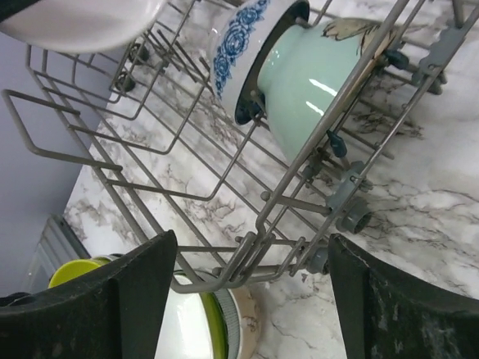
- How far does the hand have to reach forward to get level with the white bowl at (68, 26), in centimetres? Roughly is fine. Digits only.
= 9
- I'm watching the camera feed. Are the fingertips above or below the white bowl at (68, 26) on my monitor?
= Below
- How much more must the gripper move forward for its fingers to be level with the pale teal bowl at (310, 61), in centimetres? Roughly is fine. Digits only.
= 11
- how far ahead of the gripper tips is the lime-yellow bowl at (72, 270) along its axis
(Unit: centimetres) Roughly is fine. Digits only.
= 10
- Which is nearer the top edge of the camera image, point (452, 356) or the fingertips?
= The fingertips
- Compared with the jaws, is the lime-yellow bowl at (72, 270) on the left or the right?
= left
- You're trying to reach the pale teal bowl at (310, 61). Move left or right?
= right
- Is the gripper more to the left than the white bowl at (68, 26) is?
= Nope
